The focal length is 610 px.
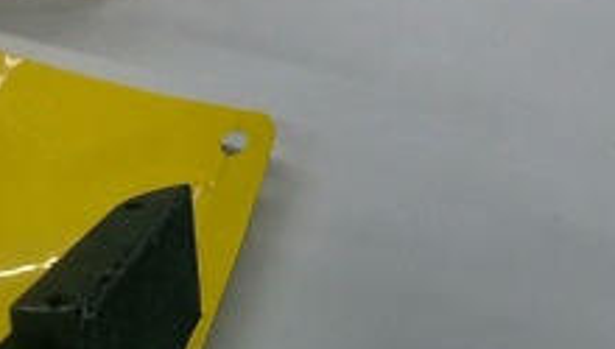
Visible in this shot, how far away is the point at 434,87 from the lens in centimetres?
18.1

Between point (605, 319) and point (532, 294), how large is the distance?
0.062 ft

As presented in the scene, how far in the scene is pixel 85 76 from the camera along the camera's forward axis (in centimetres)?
15.8

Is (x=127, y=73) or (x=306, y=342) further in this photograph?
(x=127, y=73)

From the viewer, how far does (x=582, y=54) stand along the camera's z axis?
196 millimetres

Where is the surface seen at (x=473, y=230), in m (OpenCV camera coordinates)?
(0.043, 0.015, 0.155)

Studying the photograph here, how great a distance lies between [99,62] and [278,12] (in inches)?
2.18

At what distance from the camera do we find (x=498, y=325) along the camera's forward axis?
14.1cm

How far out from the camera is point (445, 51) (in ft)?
0.62

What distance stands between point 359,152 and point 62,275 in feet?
0.34

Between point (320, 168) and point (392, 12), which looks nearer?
point (320, 168)

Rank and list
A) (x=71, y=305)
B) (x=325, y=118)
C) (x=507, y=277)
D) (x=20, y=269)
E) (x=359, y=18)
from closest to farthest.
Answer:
(x=71, y=305), (x=20, y=269), (x=507, y=277), (x=325, y=118), (x=359, y=18)

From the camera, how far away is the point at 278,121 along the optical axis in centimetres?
16.9

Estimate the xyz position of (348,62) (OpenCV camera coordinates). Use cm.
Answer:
(1.3, -3.4, 18.3)

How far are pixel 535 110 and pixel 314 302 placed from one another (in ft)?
0.30

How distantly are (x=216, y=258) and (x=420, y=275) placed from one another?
0.05m

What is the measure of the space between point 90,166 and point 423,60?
10.2 centimetres

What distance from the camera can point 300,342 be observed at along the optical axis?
0.14 metres

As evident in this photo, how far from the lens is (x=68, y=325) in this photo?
63 mm

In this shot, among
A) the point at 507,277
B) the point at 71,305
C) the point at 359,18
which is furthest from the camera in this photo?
the point at 359,18

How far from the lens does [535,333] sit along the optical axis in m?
0.14

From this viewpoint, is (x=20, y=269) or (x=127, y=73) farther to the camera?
(x=127, y=73)

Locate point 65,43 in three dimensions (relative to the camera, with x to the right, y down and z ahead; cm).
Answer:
(-6.7, -3.7, 17.7)
